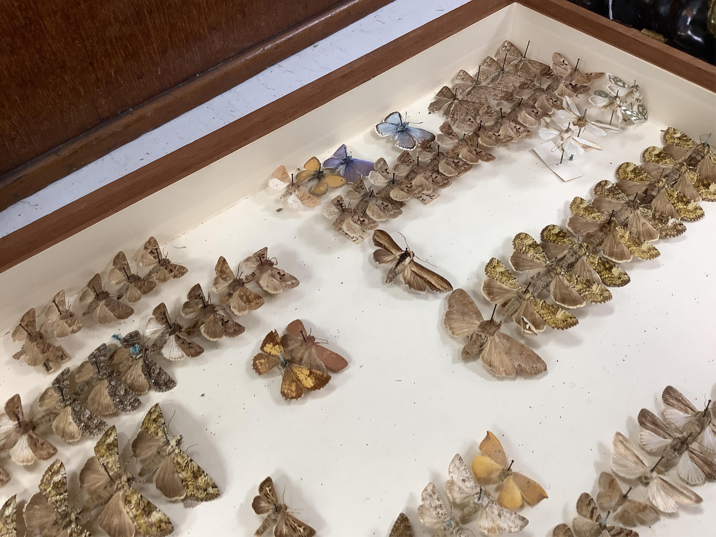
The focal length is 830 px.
Question: Tell me: the pinned moth specimen near (x=488, y=339) or the pale blue butterfly near (x=402, y=132), which is nearer the camera?
Answer: The pinned moth specimen.

Question: which is nearer, point (x=573, y=150) or point (x=412, y=394)
Answer: Point (x=412, y=394).

Question: How far would I have to move to get from the pale blue butterfly near (x=402, y=132) to the small white label card near (x=555, y=163) in a straight line? I need it in cm.
Answer: 7.3 centimetres.

Question: does the small white label card near (x=555, y=163) sit further than 20 centimetres away from the lens
Answer: Yes.

Question: Looking at this photo, what's the depth of point (x=233, y=25)? I need it in cm.
Answer: 38.8 centimetres.

Question: For this image, determine the depth of point (x=51, y=98). I need it in cm.
Answer: 34.5 centimetres.

